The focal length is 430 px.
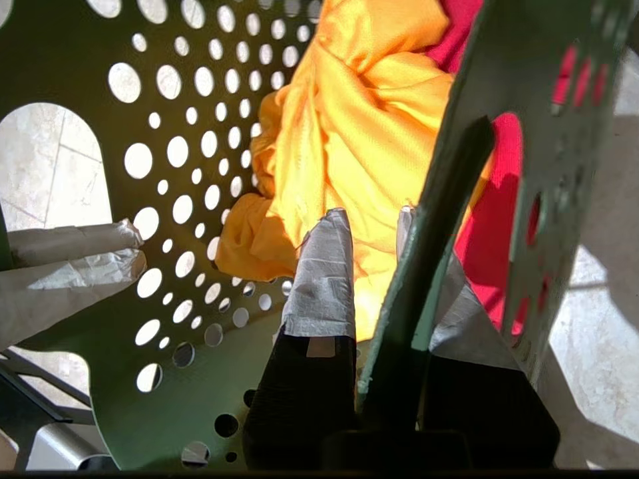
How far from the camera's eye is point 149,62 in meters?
0.219

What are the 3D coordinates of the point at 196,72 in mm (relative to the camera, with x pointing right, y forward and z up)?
(-67, 234, 90)

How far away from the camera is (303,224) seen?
26.2 cm

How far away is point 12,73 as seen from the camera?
0.169m

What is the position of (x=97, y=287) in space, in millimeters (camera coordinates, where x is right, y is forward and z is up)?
(-102, 201, -22)

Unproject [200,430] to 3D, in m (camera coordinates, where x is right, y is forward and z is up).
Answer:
(-0.070, 0.255, -0.113)

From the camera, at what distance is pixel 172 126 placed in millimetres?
227

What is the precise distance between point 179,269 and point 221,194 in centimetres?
5.2

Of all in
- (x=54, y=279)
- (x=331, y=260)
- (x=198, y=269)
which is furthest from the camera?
(x=198, y=269)

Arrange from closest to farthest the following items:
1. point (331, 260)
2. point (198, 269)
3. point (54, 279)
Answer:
point (331, 260) → point (54, 279) → point (198, 269)

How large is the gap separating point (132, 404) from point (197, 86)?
0.579 ft

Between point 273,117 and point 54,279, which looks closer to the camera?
point 54,279

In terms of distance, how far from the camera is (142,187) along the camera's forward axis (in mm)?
221

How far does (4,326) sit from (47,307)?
1.7cm

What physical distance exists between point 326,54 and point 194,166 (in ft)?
0.341

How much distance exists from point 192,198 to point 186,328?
0.254 feet

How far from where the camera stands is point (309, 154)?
26.4 cm

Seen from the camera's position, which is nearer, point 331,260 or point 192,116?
point 331,260

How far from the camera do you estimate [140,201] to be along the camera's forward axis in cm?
22.2

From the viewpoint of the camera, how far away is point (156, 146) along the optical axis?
0.734 feet

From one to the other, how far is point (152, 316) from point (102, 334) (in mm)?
27

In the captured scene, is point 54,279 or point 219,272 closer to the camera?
point 54,279

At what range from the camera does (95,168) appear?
0.964m
